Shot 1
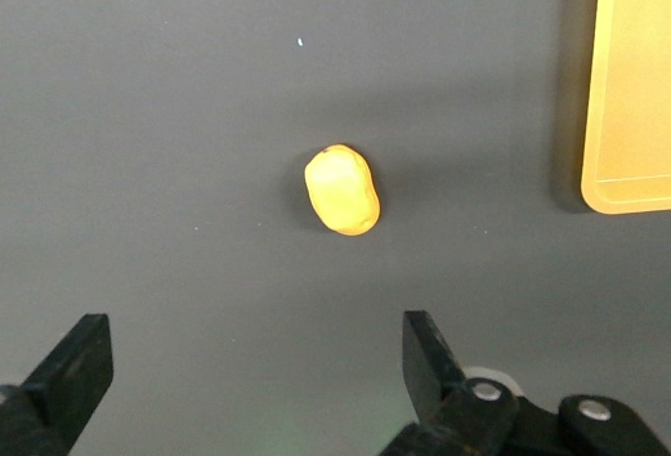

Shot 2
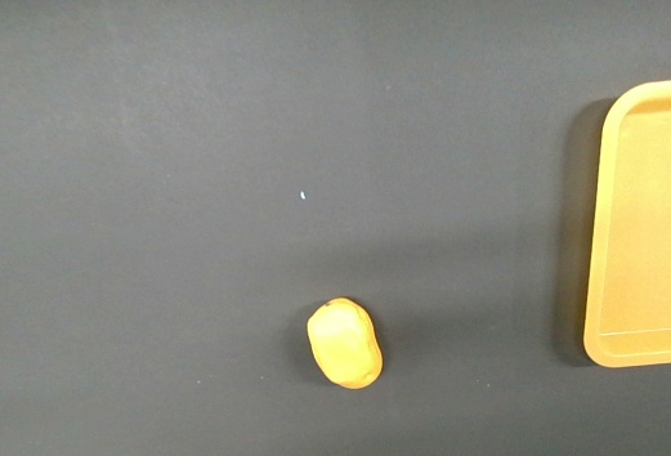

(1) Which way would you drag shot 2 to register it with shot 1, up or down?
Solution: Up
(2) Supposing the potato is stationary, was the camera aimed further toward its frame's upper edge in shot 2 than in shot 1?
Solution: Yes
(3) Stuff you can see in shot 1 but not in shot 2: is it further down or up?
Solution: Down
